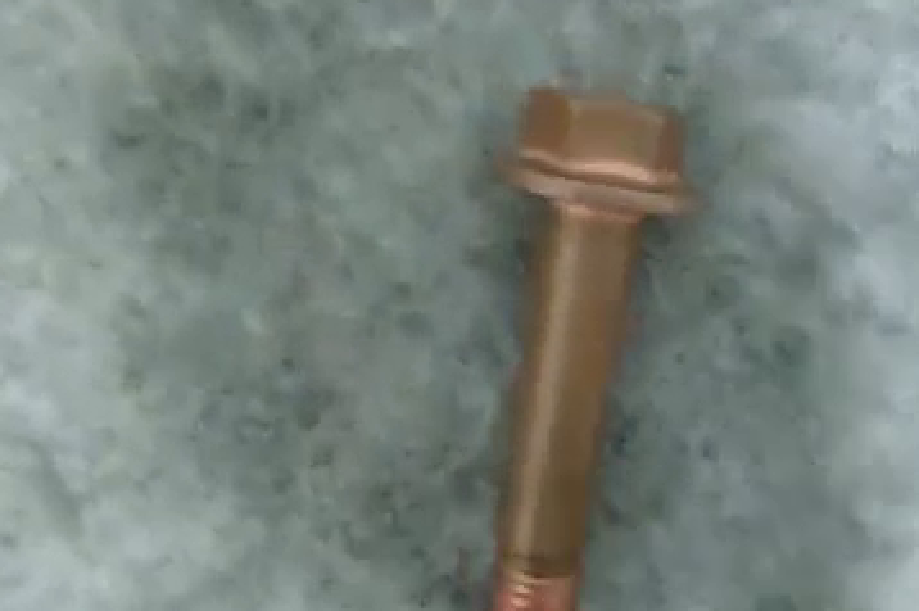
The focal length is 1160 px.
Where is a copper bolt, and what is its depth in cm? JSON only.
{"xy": [594, 155], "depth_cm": 10.5}
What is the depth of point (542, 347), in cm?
11.7
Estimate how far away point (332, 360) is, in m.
0.125
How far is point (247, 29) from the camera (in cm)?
11.8
